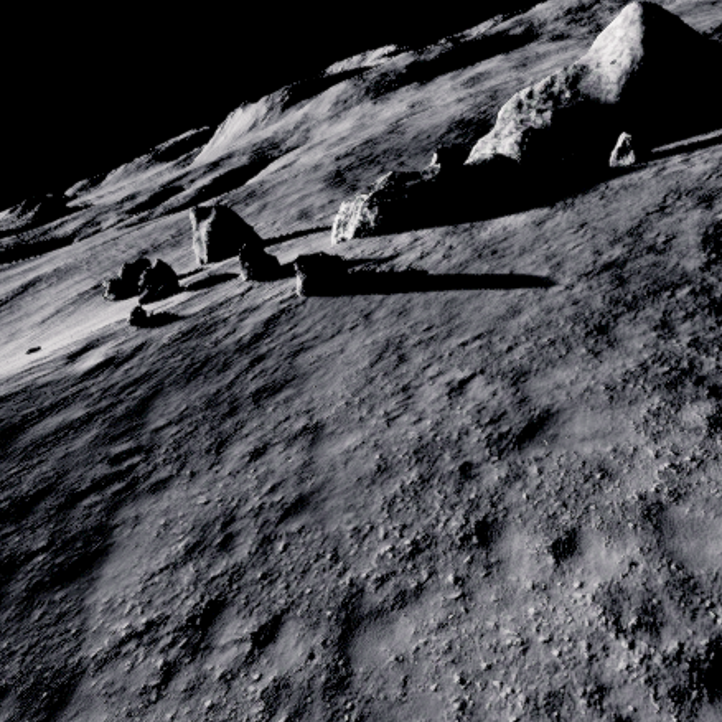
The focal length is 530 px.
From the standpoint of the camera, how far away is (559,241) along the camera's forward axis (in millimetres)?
16018

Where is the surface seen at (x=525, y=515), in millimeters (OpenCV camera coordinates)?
(2298, 2208, 7641)

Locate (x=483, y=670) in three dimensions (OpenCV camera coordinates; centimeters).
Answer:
(136, 347, 589)

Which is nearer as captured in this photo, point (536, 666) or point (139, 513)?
point (536, 666)

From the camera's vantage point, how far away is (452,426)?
9.74m

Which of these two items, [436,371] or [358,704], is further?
[436,371]

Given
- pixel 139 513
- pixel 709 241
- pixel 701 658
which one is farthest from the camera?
pixel 709 241

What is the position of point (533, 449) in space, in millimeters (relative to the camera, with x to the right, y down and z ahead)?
(2741, 1447, 8756)

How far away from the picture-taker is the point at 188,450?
11.1 m

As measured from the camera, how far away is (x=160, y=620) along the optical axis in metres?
7.39

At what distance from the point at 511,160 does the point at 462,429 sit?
71.2ft

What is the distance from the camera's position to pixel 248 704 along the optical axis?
606 cm

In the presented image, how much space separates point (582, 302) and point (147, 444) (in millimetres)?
10426

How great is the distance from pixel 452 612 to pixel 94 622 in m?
5.43

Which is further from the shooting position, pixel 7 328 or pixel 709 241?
pixel 7 328

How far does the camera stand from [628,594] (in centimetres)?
632

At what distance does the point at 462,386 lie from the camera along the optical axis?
1075 centimetres

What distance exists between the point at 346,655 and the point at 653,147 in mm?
27961

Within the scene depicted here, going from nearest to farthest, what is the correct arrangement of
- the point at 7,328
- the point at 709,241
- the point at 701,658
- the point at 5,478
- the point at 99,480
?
the point at 701,658
the point at 99,480
the point at 5,478
the point at 709,241
the point at 7,328

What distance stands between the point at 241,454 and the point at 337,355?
12.6 ft

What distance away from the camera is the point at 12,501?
10510mm

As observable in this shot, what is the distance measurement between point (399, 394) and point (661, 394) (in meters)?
4.53

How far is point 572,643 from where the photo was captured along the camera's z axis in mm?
5952
